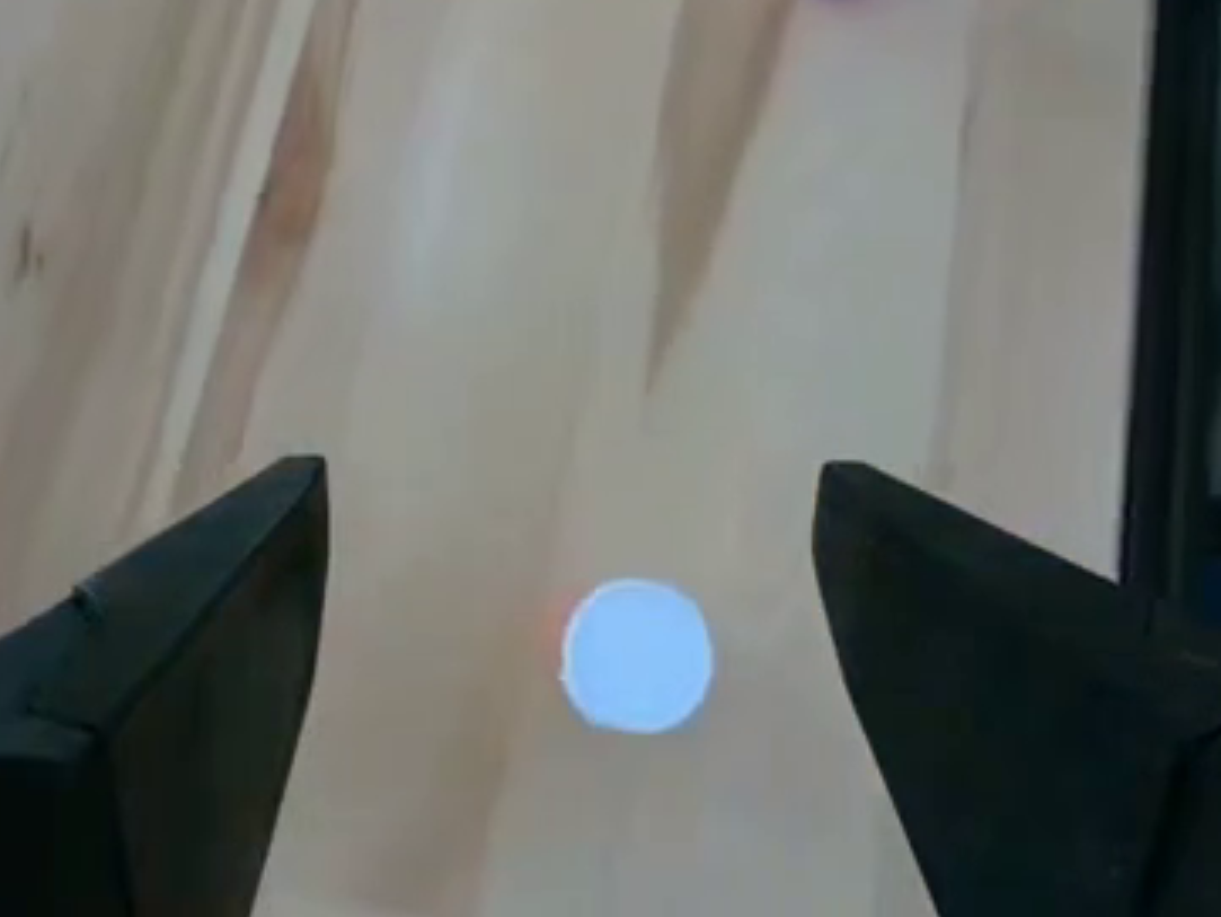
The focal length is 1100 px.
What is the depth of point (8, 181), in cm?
27.1
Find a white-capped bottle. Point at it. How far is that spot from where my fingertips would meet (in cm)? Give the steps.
Where the fingertips would meet: at (595, 515), depth ≈ 11.0 cm
White-capped bottle: at (637, 654), depth ≈ 19.0 cm
Forward = object depth − fingertip depth = 19.0 − 11.0 = 8.0 cm
Right of the fingertips ≈ 1.5 cm
Down from the fingertips ≈ 3.8 cm
Distance = √(forward² + right² + down²) = √(8.0² + 1.5² + 3.8²) = 9.0 cm
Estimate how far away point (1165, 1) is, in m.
0.311
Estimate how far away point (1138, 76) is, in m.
0.307
